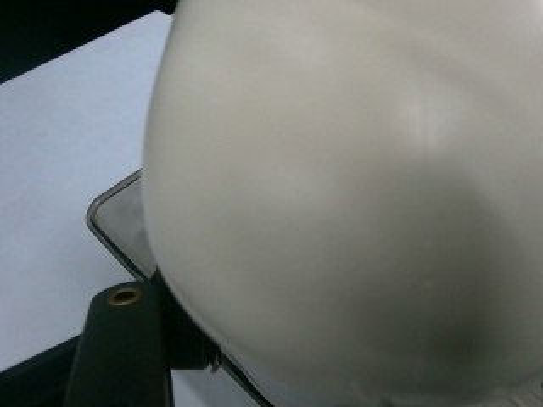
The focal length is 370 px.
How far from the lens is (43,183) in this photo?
10.79 inches

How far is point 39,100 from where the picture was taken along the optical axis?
329 mm

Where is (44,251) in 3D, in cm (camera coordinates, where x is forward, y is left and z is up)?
(24.1, 14.0, -3.0)

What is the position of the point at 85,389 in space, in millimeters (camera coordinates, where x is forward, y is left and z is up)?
(55, 26, -27)

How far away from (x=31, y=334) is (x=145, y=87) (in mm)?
212

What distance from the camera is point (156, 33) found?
38.2 cm

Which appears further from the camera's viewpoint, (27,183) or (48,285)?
(27,183)

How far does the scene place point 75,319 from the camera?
21.3 cm

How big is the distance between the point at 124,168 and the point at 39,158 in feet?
0.221

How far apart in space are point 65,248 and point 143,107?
0.134 m

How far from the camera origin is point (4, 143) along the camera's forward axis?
30.1cm

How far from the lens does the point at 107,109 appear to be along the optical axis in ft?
1.041

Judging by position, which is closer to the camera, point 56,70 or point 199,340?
point 199,340

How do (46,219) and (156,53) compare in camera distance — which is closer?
(46,219)

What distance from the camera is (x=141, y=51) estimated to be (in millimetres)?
364

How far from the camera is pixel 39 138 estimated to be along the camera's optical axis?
30.2cm

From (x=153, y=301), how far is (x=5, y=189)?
0.843ft

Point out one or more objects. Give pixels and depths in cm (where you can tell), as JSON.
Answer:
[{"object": "white pump bottle", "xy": [396, 195]}, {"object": "tray", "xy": [121, 223], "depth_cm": 15.6}]
